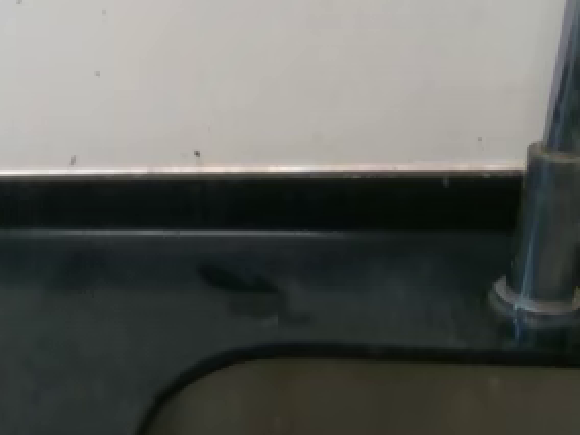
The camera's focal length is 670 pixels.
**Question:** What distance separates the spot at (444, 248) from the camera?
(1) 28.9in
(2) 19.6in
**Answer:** (2) 19.6in

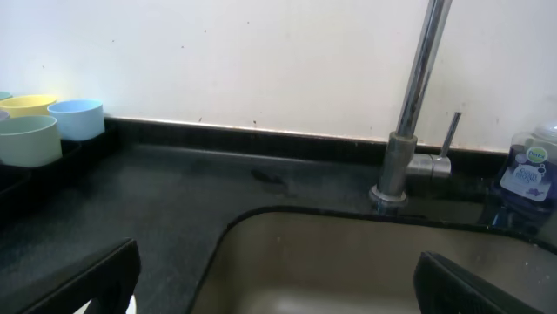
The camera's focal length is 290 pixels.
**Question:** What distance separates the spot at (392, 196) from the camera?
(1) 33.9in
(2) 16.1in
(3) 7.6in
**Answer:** (2) 16.1in

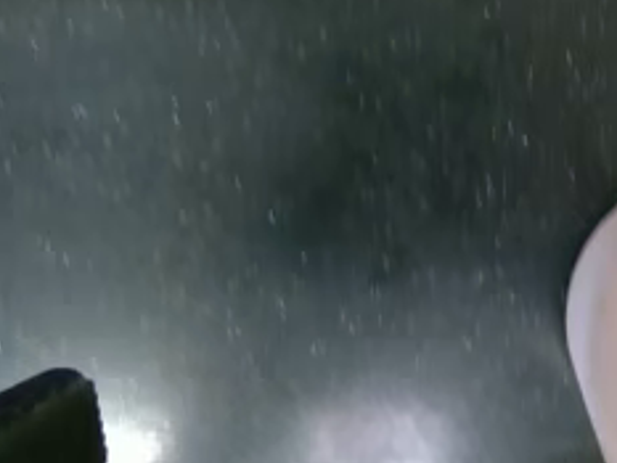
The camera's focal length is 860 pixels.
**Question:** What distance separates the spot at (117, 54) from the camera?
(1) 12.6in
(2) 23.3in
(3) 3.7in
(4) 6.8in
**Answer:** (4) 6.8in

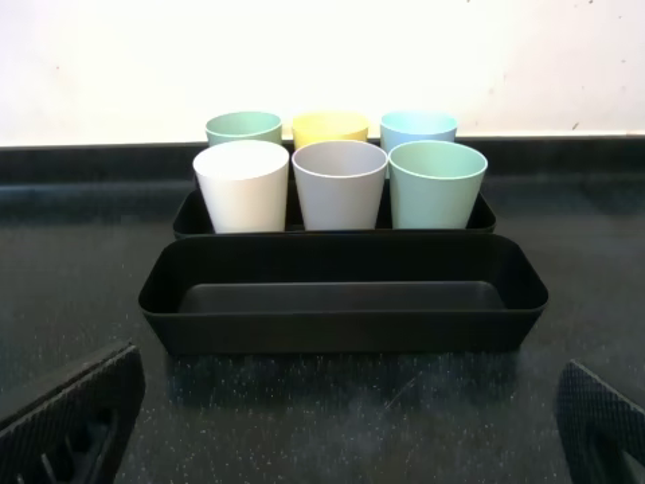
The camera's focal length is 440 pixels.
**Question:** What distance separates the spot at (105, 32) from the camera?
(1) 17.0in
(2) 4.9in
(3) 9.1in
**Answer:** (1) 17.0in

